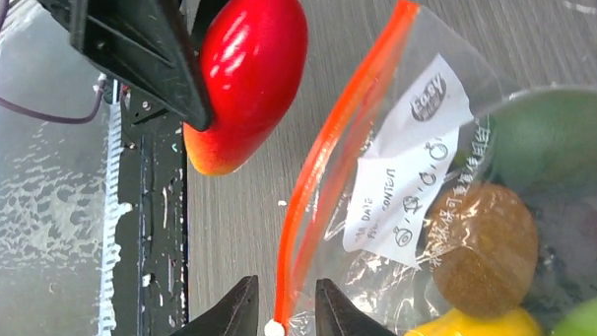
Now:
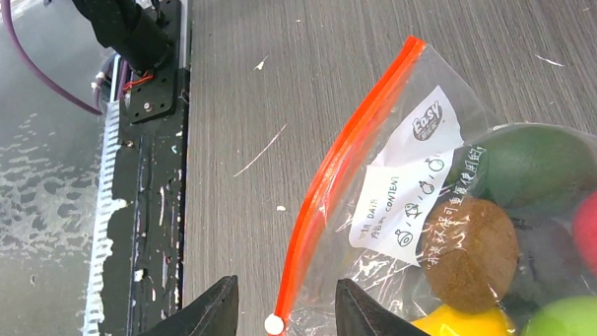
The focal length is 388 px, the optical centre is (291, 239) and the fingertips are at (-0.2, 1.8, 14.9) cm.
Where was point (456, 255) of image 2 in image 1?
[460, 255]
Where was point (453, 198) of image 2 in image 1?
[458, 187]
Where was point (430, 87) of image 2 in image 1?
[428, 57]
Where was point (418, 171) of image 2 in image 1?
[417, 161]
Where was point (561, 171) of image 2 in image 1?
[592, 144]
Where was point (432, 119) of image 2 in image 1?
[435, 95]
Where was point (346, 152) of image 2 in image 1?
[334, 142]
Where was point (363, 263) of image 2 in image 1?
[360, 265]
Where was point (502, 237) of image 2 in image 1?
[516, 232]
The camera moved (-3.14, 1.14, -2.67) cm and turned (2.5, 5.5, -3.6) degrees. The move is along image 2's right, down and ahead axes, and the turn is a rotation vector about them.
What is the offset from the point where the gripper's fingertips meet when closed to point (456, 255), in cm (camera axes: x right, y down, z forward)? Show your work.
Match in image 1: (460, 255)
Lens distortion: small
With the camera's turn undone = (460, 255) rotated by (-2.5, -5.5, 3.6) degrees = (416, 280)
Parallax in x = 416 - 456 = -40 px
Pixels from centre = 416 - 291 = 125 px
Depth = (focal length × move right - pixels from centre × move ahead) / parallax = (388 × (-3.14) - 125 × (-2.67)) / (-40) = (-1218.32 - (-333.75)) / (-40) = -884.57 / (-40) = 22.1 cm
Right of the camera = (x - centre x) × depth / focal length = (456 - 291) × 22.1 / 388 = 9.4 cm
Down from the camera = (y - centre y) × depth / focal length = (255 - 239) × 22.1 / 388 = 0.9 cm
Offset = (right, down, depth) - fingertips = (9.4, 0.9, 22.1) - (-0.2, 1.8, 14.9) = (9.6, -0.9, 7.2) cm
Is that point where the fingertips would close? no
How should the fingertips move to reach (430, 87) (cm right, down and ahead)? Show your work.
Match in image 1: (428, 57)
Lens distortion: small
With the camera's turn undone = (428, 57) rotated by (-2.5, -5.5, 3.6) degrees = (395, 90)
Parallax in x = 395 - 430 = -35 px
Pixels from centre = 395 - 291 = 104 px
Depth = (focal length × move right - pixels from centre × move ahead) / parallax = (388 × (-3.14) - 104 × (-2.67)) / (-35) = (-1218.32 - (-277.68)) / (-35) = -940.64 / (-35) = 26.9 cm
Right of the camera ≈ 9.7 cm
Down from the camera ≈ -10.7 cm
Offset = (right, down, depth) - fingertips = (9.7, -10.7, 26.9) - (-0.2, 1.8, 14.9) = (9.9, -12.5, 12.0) cm
Is that point where the fingertips would close? no
